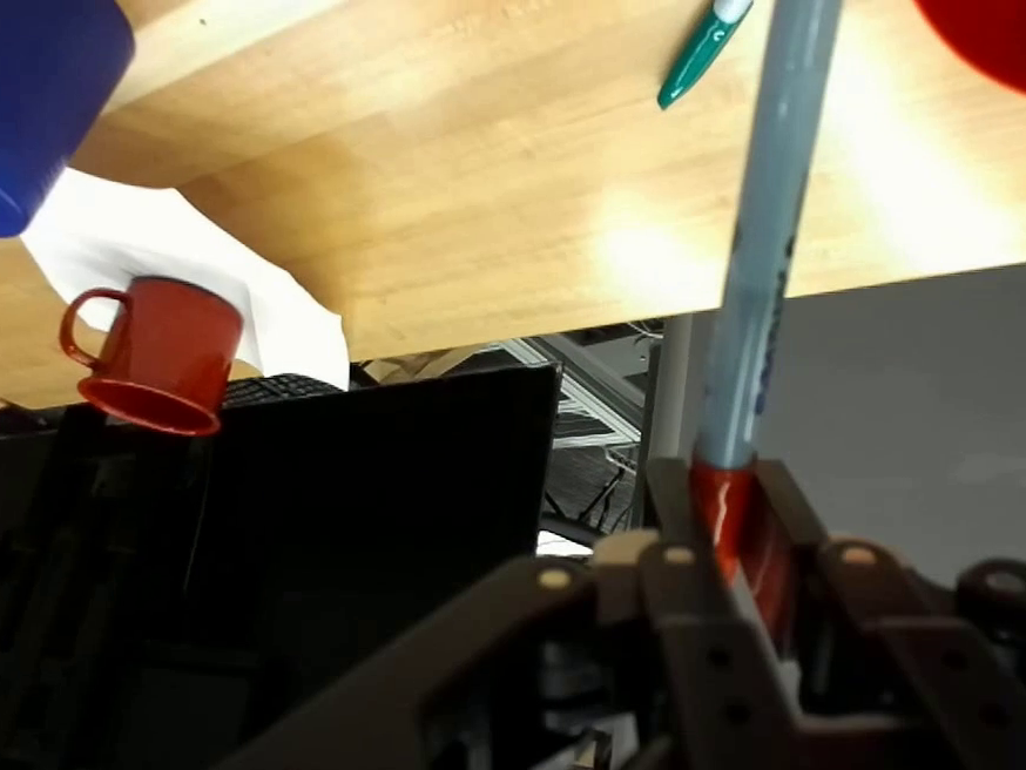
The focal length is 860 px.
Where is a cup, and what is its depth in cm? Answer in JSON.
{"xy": [160, 367], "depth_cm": 55.0}
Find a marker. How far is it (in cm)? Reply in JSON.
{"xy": [697, 54], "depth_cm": 31.4}
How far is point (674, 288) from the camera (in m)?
0.478
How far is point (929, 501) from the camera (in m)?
1.710
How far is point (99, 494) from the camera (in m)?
1.288
